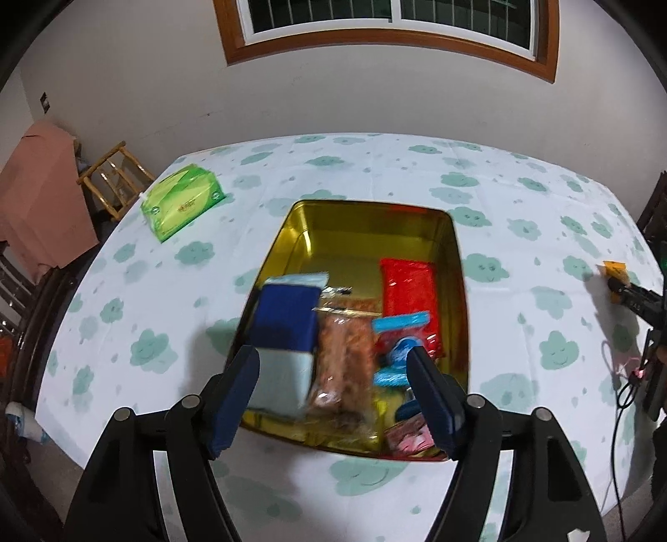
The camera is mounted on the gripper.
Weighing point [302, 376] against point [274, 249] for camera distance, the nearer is point [302, 376].
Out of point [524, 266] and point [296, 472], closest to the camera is point [296, 472].
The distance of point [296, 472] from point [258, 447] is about 0.038 m.
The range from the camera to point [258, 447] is 0.177 m.
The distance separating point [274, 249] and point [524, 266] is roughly 0.297 m.
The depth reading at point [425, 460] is 0.126 m.
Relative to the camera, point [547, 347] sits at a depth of 0.195 m.
